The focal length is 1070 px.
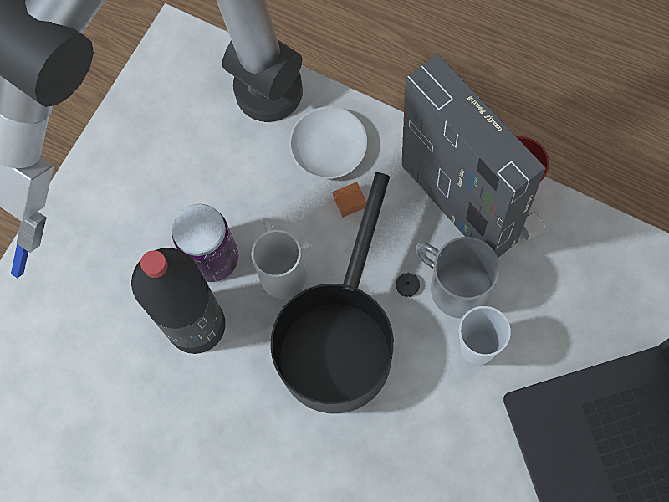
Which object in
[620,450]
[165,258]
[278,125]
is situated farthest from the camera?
[278,125]

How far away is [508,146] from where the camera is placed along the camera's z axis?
1.328 meters

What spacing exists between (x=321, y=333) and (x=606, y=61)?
1333 millimetres

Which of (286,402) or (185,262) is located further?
(286,402)

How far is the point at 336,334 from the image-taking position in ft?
5.124

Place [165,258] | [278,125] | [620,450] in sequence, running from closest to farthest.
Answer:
[165,258] → [620,450] → [278,125]

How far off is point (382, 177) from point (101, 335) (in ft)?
1.569

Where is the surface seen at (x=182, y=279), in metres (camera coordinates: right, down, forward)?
(-0.189, 0.035, 1.328)

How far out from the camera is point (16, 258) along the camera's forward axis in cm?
122.4

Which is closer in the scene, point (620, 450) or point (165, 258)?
point (165, 258)

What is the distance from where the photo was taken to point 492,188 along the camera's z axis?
4.451 feet

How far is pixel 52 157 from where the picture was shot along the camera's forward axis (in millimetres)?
2546

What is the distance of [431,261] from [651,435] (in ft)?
1.289

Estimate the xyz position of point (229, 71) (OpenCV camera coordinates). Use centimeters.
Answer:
(-15.7, -26.8, 159.4)

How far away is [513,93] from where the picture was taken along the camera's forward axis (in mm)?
2545

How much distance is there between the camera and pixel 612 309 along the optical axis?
155.9 cm

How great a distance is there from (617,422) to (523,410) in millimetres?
132

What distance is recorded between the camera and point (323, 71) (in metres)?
2.584

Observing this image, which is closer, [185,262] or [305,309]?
[185,262]

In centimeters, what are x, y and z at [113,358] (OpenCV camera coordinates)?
(-32.6, 15.8, 156.9)

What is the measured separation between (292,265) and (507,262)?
0.321m

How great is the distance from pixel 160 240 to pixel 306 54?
3.605 feet

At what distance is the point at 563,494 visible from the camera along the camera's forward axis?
1.470 m
